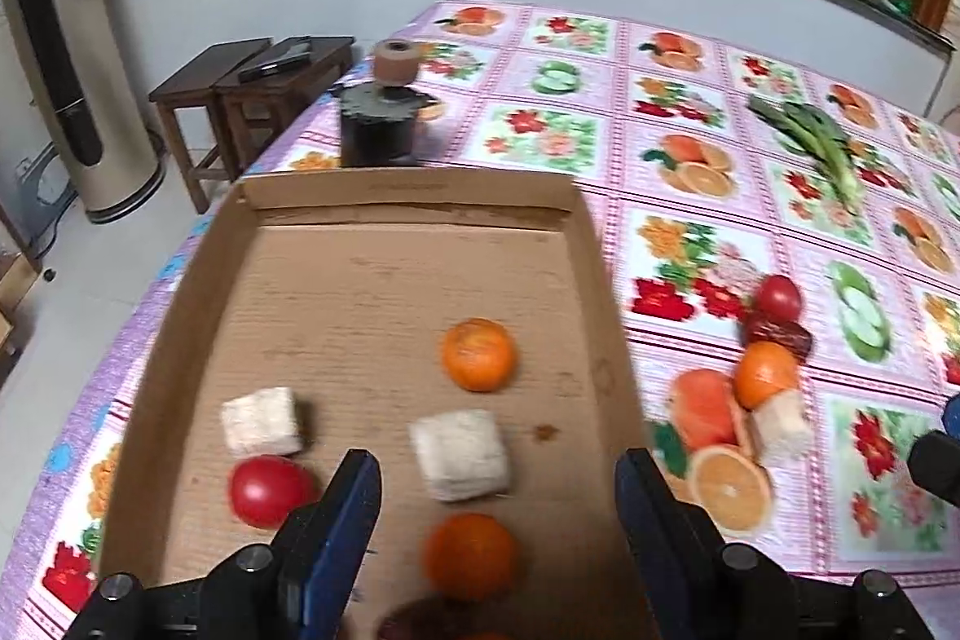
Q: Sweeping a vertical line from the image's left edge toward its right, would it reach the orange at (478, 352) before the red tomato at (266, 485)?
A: No.
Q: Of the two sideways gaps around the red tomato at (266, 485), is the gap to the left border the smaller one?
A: Yes.
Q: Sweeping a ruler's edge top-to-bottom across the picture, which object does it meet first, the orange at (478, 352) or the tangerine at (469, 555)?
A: The orange.
